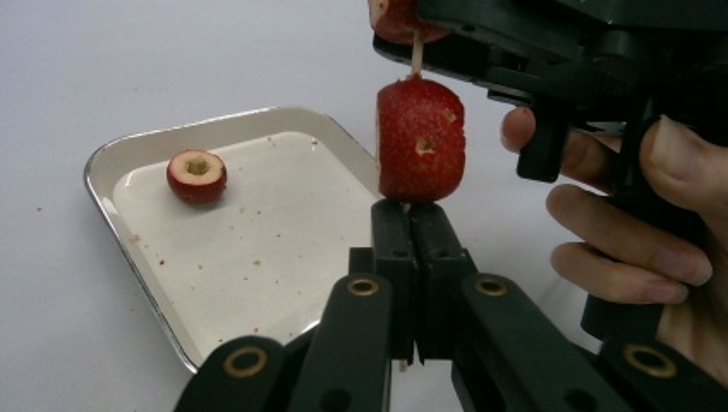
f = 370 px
quick q: the point at <643, 278> farther from cam than the point at <545, 224>?
Answer:
nope
The point at <531, 93> or the point at <309, 60>: which one is farther away from the camera?
Answer:
the point at <309, 60>
The point at <553, 304> is it farther from camera than the point at <265, 227>?
Answer:
yep
Check whether the distance from the camera to the point at <84, 263> exceeds 0.08 metres.
Answer:
yep
